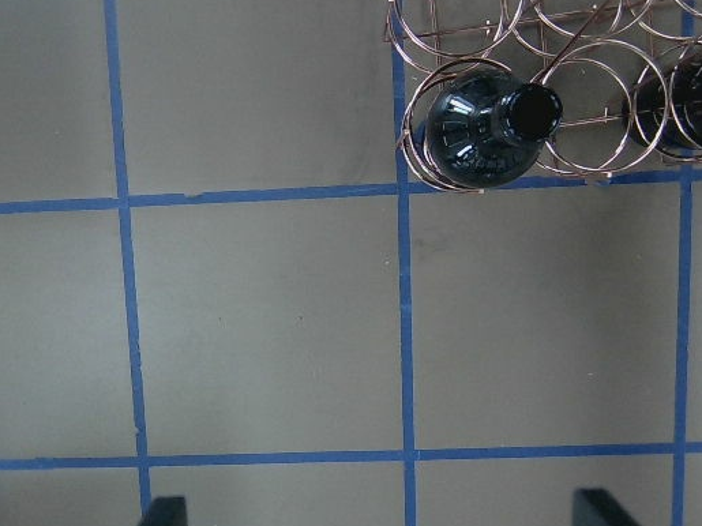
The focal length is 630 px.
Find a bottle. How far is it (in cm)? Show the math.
Location: (484, 131)
Opposite edges: (460, 184), (513, 77)
Size in the image = √((513 - 460)² + (184 - 77)²) = 119 px
Physical size ≈ 7.2 cm
Distance = focal length × physical size / size in the image = 630 × 7.2 / 119 = 38.1 cm
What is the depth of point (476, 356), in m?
0.557
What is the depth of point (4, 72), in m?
0.545
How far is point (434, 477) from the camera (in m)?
0.571
